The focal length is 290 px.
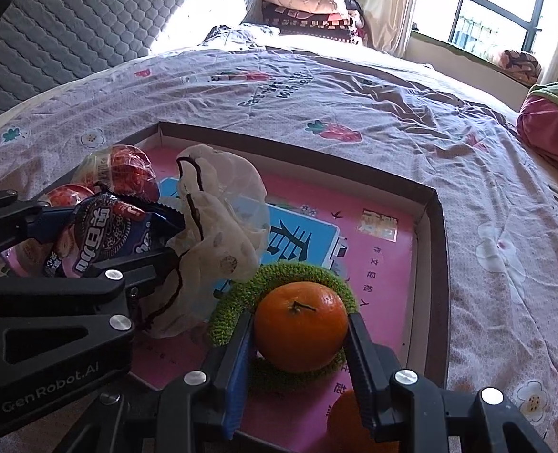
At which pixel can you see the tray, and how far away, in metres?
(441, 247), 0.175 metres

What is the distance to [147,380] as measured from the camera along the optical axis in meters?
0.120

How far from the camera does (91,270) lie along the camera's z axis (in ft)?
0.310

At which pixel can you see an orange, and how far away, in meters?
(301,324), 0.098 meters

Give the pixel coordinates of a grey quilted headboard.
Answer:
[90, 9]

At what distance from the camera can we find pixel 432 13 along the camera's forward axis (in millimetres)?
2227

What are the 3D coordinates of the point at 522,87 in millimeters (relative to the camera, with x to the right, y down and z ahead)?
(2209, -1374, 1783)

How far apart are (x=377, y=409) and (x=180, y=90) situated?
0.519m

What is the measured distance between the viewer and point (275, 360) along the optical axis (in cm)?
10.2

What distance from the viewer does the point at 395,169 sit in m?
0.326

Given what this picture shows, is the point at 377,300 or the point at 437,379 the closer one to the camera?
the point at 437,379

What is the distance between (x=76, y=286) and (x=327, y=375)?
0.109 metres

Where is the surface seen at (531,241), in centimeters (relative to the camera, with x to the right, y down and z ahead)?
(29.1, 1.2, 24.6)

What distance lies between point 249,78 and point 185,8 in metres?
0.798

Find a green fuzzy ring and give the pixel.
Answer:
[248,295]

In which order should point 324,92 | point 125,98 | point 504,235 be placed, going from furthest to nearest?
point 324,92 > point 125,98 > point 504,235

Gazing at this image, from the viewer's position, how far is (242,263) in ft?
0.423

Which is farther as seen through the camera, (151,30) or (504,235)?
(151,30)

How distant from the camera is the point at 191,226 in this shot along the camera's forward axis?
0.128m

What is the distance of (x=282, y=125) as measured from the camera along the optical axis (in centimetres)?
37.9

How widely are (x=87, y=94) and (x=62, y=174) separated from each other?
32.4 centimetres
